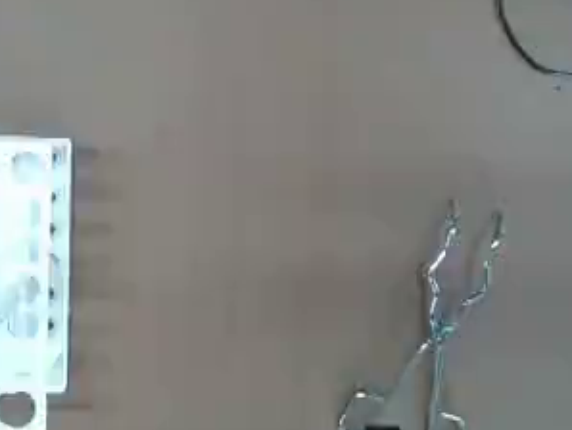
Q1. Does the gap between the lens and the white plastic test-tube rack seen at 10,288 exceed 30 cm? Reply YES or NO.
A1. YES

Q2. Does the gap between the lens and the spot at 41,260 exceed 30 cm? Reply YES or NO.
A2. YES

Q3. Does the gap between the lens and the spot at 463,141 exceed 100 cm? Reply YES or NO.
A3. NO

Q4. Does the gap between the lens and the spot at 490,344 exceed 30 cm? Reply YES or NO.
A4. YES

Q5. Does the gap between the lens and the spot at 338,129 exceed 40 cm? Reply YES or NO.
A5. YES

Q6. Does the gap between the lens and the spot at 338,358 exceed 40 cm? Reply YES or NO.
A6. YES

